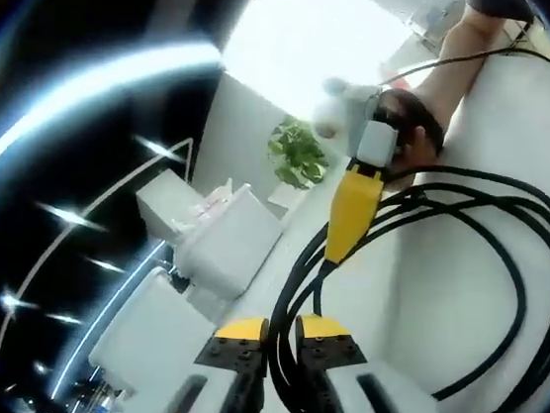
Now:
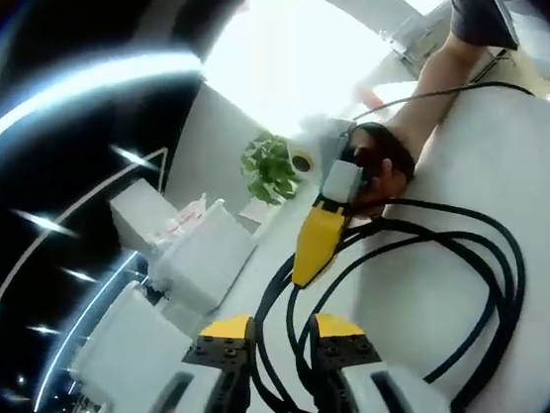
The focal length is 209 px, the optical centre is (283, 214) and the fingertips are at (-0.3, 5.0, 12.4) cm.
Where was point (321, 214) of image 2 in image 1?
[357, 179]
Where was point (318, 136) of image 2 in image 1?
[345, 100]
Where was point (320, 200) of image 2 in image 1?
[355, 164]
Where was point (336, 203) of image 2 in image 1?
[373, 167]
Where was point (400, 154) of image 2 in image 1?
[429, 122]
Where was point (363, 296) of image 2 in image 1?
[400, 278]
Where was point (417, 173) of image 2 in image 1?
[447, 145]
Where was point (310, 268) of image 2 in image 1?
[346, 240]
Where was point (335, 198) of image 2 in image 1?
[372, 161]
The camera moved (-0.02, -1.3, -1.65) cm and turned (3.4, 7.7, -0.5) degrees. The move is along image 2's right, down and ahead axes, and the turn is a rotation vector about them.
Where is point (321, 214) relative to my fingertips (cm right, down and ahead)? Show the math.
In image 1: (357, 179)
Lens distortion: small
With the camera's turn undone = (357, 179) rotated by (-3.4, -7.7, 0.5) degrees = (326, 193)
Disparity in y = 193 - 214 = -21 px
Pixels from centre = 193 - 214 = -21 px
Depth = (focal length * move down - pixels from centre * move ahead) / disparity = (209 * (-1.3) - (-21) * (-1.65)) / (-21) = (-271.7 - 34.65) / (-21) = -306.35 / (-21) = 14.6 cm
Right of the camera = (x - centre x) * depth / focal length = (321 - 283) * 14.6 / 209 = 2.7 cm
Down from the camera = (y - centre y) * depth / focal length = (214 - 214) * 14.6 / 209 = 0.0 cm
Offset = (right, down, depth) - fingertips = (2.7, 0.0, 14.6) - (-0.3, 5.0, 12.4) = (3.0, -5.0, 2.2) cm
Is that point where the fingertips would close? no
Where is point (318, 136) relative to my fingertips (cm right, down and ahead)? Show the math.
In image 1: (345, 100)
Lens distortion: too large to triangulate
Estimated depth: about 19.7 cm
Right of the camera: about 3.4 cm
Down from the camera: about -7.9 cm
Offset = (right, down, depth) - fingertips = (3.4, -7.9, 19.7) - (-0.3, 5.0, 12.4) = (3.7, -12.9, 7.3) cm
Is that point where the fingertips would close? no
